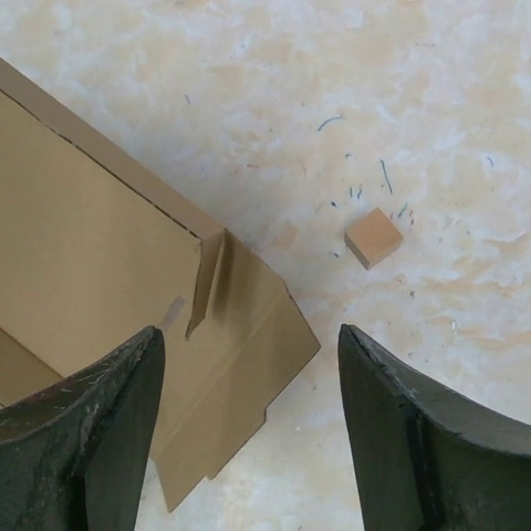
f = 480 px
Fill the blank with left or right so the sentence is incorrect for the camera view: 'The gripper is not to the ___ of the tiny wooden cube near (372,235).'
Left.
Which half, top or bottom, does the tiny wooden cube near (372,235) occupy after the frame is given a three-quarter turn anticlockwise?
Bottom.
